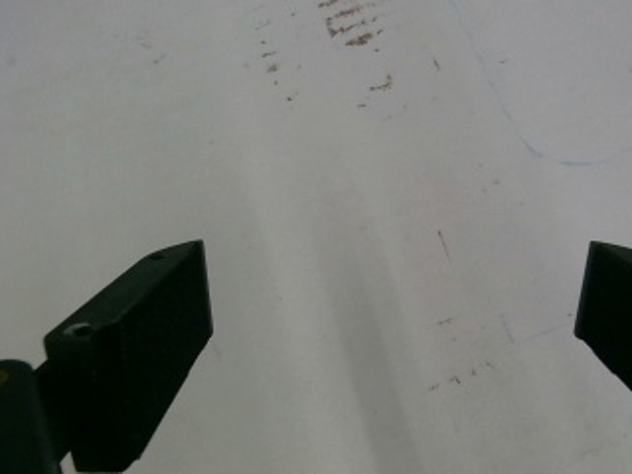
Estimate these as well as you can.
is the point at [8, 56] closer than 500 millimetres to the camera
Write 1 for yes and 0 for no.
1
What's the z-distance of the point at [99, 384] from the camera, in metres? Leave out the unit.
0.066
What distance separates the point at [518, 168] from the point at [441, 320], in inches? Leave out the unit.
3.7
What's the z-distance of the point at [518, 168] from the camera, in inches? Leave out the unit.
8.8
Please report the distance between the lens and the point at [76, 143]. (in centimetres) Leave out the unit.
25.1
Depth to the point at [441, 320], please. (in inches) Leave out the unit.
8.1
